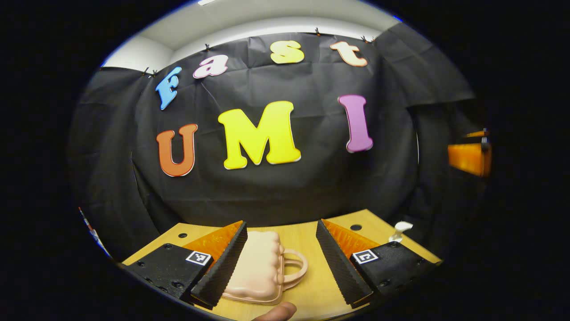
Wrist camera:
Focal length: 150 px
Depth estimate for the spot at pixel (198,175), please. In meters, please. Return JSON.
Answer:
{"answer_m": 0.588}
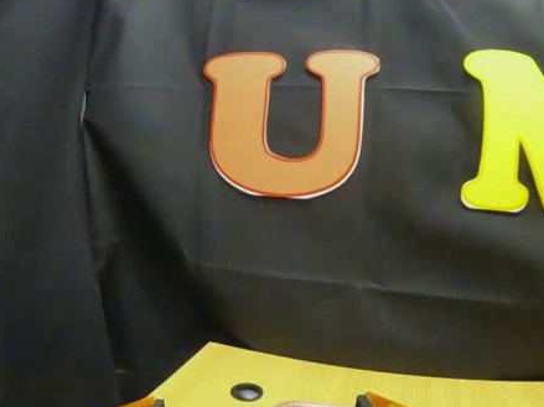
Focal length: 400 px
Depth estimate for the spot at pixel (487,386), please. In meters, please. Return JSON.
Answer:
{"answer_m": 0.531}
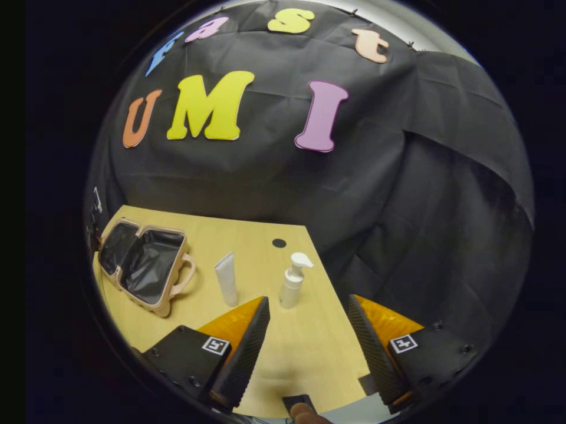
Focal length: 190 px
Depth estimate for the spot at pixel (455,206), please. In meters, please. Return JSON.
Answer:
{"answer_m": 0.507}
